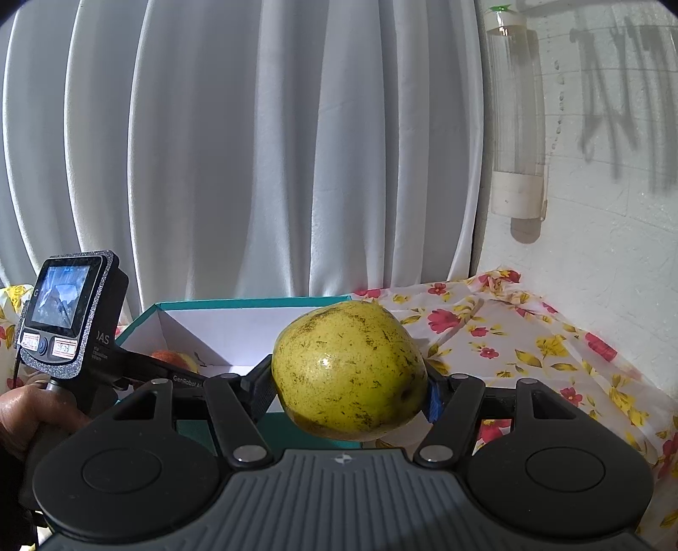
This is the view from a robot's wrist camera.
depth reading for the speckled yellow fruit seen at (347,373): 9 cm
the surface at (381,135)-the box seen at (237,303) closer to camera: the box seen at (237,303)
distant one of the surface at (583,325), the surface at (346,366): the surface at (583,325)
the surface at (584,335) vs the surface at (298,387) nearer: the surface at (298,387)
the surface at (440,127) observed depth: 57 cm
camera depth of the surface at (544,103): 42 cm
